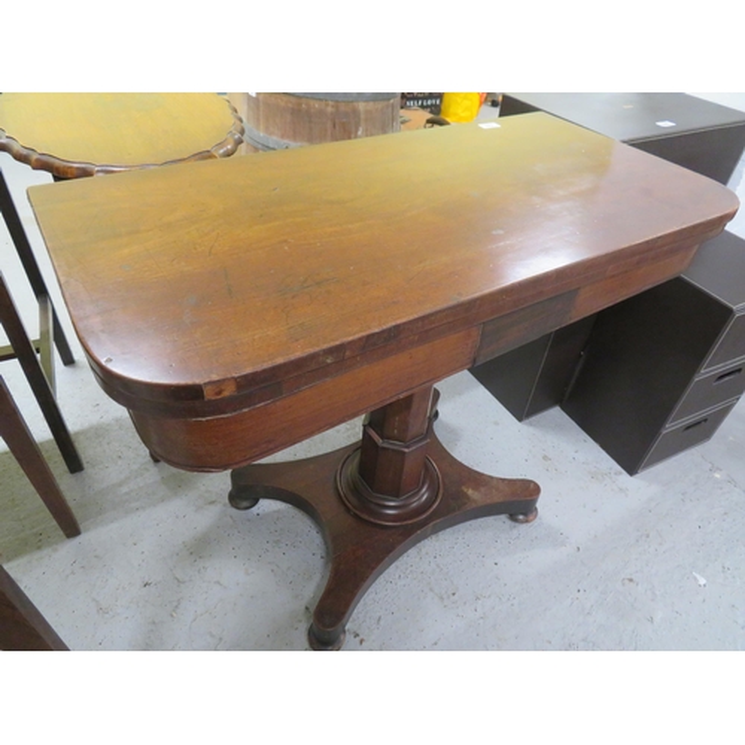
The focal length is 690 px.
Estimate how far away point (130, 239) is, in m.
1.24
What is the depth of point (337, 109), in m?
2.10
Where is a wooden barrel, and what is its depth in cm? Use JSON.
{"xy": [316, 118], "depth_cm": 211.8}
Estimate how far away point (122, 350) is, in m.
1.06
